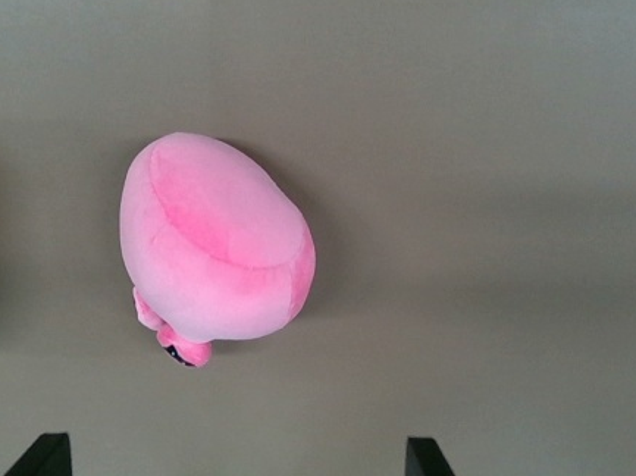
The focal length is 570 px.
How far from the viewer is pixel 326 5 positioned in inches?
19.73

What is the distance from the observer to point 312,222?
56.3 centimetres

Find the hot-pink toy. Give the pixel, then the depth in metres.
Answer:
(219, 241), 0.420 metres

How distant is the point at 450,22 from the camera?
0.508 m

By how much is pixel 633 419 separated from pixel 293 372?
0.377 m

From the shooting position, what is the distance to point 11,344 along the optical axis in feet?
1.975

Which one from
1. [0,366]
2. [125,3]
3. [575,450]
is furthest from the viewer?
[575,450]

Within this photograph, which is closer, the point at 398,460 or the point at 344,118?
the point at 344,118

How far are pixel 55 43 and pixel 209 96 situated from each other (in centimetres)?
14.9

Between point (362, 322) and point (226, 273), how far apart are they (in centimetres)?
22.1

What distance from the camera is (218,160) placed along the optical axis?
0.461 metres

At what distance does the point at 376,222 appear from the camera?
0.564 meters

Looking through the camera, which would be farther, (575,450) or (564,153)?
(575,450)

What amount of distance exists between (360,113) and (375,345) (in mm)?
242

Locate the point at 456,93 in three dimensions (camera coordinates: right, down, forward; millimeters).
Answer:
(125, -132, 527)

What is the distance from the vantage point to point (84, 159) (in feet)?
1.772

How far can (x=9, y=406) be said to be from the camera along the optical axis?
62.7 centimetres

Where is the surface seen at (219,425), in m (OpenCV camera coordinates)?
(-0.112, 0.212, 0.636)
